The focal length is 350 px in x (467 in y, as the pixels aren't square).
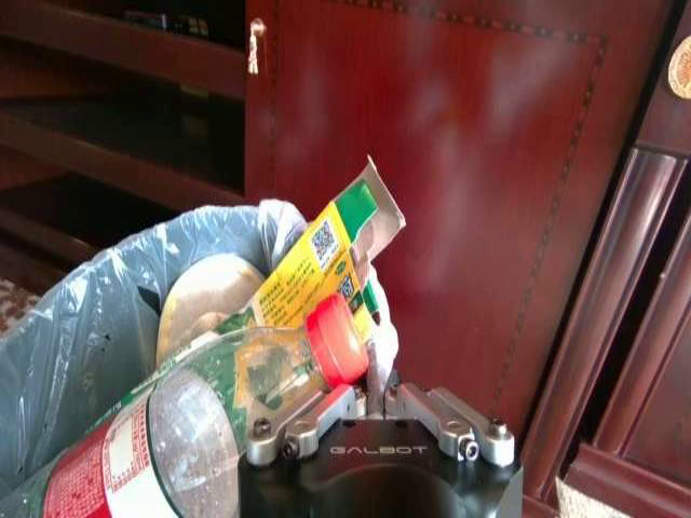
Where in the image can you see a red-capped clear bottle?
[215, 400]

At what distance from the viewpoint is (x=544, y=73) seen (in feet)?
1.180

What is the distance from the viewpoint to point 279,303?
23.0cm

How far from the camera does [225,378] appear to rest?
15.6 centimetres

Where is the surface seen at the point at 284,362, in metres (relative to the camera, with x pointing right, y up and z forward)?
(-0.030, -0.034, 0.163)

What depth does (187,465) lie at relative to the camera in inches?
5.54

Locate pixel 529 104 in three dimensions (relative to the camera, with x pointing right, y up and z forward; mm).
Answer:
(191, 128, 371)

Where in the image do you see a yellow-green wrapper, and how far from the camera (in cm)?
[324, 260], 21.5 cm

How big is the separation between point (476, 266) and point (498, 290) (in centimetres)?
3.6

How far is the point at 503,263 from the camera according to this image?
0.427m

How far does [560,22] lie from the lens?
344 mm

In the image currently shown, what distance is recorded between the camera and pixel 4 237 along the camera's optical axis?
759mm

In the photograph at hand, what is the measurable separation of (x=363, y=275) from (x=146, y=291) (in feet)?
0.560

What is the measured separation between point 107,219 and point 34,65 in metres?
0.371

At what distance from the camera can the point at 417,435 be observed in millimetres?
126

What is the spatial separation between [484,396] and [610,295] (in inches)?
7.17

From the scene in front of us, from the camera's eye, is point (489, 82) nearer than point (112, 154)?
Yes

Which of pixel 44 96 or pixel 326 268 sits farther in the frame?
pixel 44 96

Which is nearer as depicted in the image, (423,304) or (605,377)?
(423,304)
